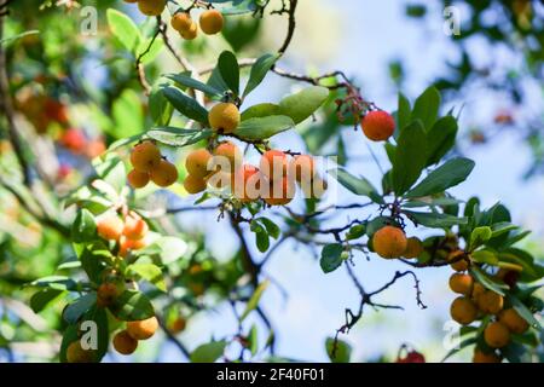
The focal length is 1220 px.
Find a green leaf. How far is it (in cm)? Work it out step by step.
Location: (409, 157)
Endpoints: (400, 194), (417, 121)
Span in the image = √((417 - 400)² + (194 - 121)²) = 75 px
True span ≈ 4.4 cm
Depth = focal length · true span / span in the image = 1220 · 4.4 / 75 = 71.6 cm
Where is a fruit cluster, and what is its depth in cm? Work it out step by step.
Location: (482, 308)
Endpoints: (452, 253), (499, 360)
Span in the image = √((499 - 452)² + (360 - 253)²) = 117 px
True span ≈ 7.4 cm
Depth = focal length · true span / span in the image = 1220 · 7.4 / 117 = 77.2 cm
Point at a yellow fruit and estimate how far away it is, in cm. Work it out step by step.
Location: (389, 242)
Endpoints: (372, 242), (406, 242)
Span in the image = 406 - 372 = 34 px
True span ≈ 1.9 cm
Depth = focal length · true span / span in the image = 1220 · 1.9 / 34 = 68.2 cm
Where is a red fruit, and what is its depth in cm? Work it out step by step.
Location: (378, 126)
Endpoints: (362, 123), (394, 127)
Span in the image = √((394 - 362)² + (127 - 123)²) = 32 px
True span ≈ 2.0 cm
Depth = focal length · true span / span in the image = 1220 · 2.0 / 32 = 76.2 cm
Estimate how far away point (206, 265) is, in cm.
96.2
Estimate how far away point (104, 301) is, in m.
0.74
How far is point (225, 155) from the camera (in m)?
0.66
